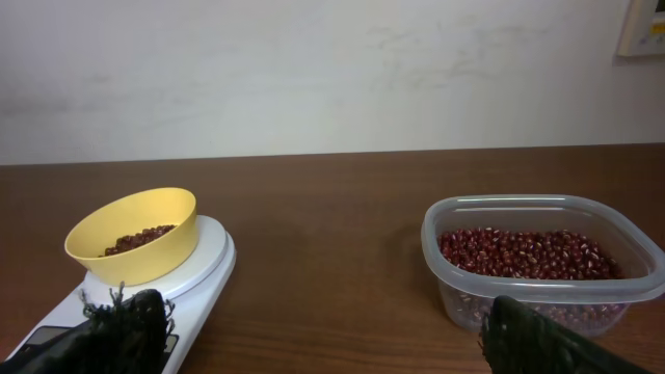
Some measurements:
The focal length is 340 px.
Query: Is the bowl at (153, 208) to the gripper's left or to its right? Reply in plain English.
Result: Pretty sure it's left.
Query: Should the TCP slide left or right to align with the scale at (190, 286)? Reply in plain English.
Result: Should be left.
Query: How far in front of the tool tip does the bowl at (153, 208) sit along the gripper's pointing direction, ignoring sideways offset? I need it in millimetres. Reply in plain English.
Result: About 265mm.
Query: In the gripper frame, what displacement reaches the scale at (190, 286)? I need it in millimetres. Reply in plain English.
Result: Move the gripper 132mm to the left, 145mm down and 176mm forward.
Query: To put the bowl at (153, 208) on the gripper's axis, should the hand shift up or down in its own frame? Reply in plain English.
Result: For pointing at the bowl at (153, 208), the required vertical shift in gripper coordinates is down.
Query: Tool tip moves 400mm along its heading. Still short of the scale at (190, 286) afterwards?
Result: no
